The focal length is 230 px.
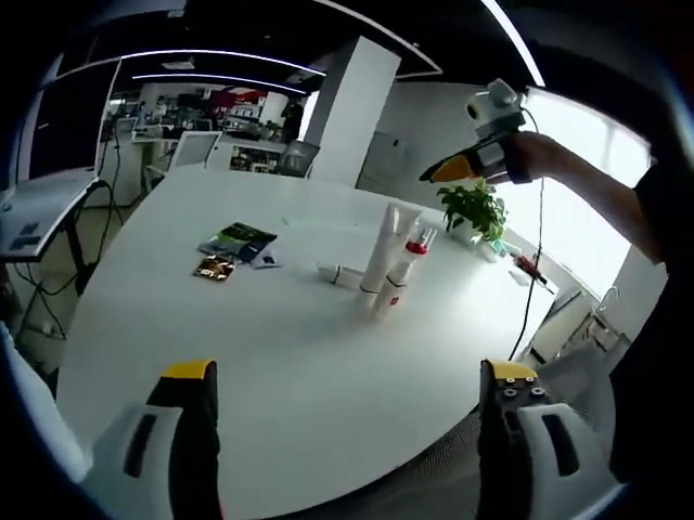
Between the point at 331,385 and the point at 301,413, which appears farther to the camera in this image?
the point at 331,385

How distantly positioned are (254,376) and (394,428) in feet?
0.567

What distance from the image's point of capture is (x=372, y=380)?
10.51 inches

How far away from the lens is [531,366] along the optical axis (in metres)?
1.531

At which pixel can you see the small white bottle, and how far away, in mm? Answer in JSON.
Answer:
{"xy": [389, 295], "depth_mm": 344}

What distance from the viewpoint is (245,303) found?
0.310 m

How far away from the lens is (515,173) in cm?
23.6

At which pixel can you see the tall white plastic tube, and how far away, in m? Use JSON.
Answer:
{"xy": [387, 249], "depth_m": 0.348}

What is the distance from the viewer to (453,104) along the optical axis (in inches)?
95.94

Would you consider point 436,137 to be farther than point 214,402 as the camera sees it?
Yes

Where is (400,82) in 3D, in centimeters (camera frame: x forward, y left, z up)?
(318.6, -90.6, 325.1)

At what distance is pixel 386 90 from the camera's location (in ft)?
8.120

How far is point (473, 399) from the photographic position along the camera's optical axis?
269 millimetres

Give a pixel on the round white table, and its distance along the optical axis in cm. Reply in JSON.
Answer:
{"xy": [271, 356], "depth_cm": 25.2}

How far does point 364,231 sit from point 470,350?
48.4 cm

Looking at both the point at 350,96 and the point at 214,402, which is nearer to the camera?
the point at 214,402

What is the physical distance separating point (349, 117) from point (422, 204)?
153.9 cm

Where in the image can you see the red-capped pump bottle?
(407, 259)

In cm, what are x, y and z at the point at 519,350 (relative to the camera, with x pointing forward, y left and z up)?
(40.9, -40.7, -21.7)

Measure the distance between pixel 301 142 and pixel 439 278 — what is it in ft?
6.888

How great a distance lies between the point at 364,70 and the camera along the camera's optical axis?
2.196 metres
